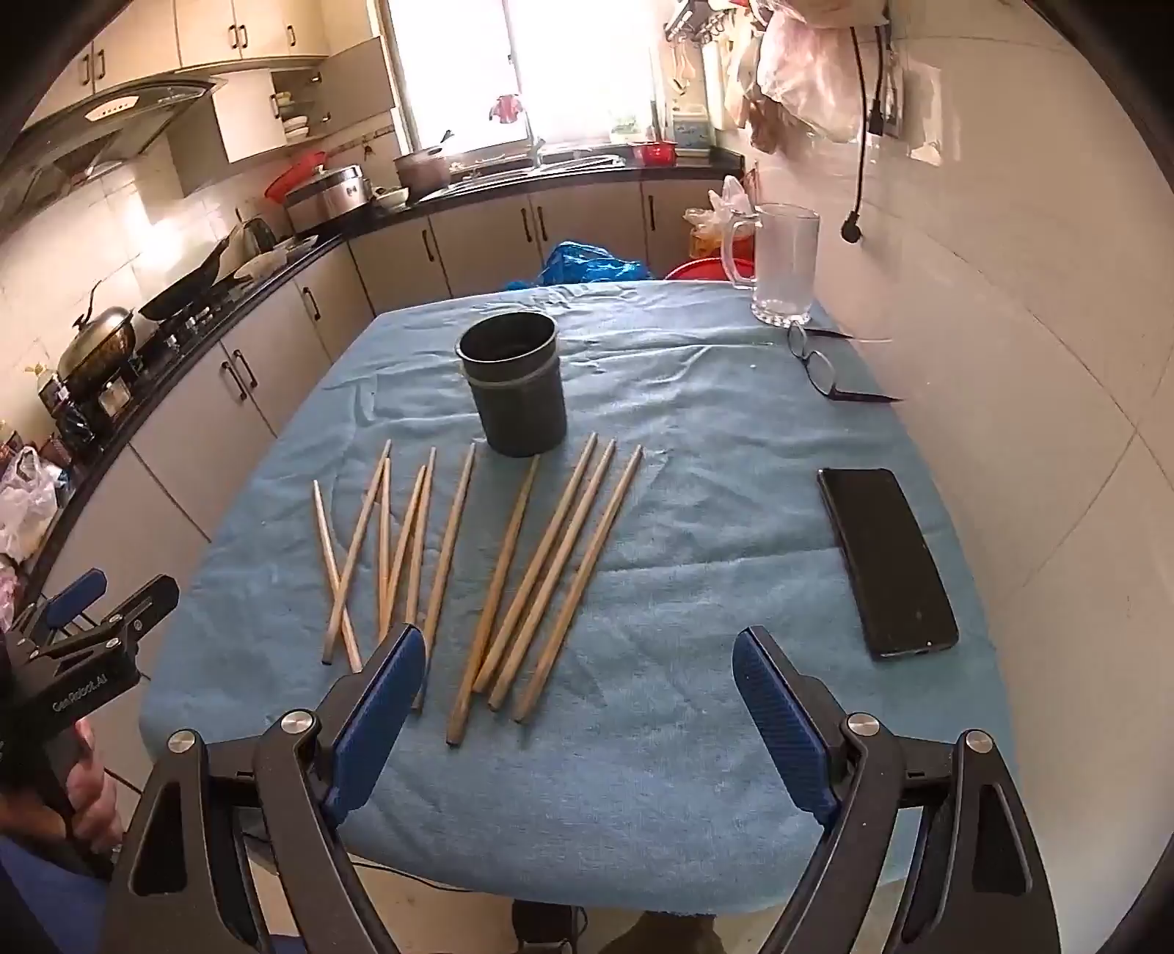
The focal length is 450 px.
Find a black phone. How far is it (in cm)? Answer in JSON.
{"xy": [902, 601], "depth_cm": 23.8}
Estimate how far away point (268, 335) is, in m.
1.02
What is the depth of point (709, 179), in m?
1.12
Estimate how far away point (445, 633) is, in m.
0.28
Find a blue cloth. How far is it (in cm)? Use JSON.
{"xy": [642, 789], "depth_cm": 20.2}
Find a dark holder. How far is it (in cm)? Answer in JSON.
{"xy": [507, 372], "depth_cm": 31.4}
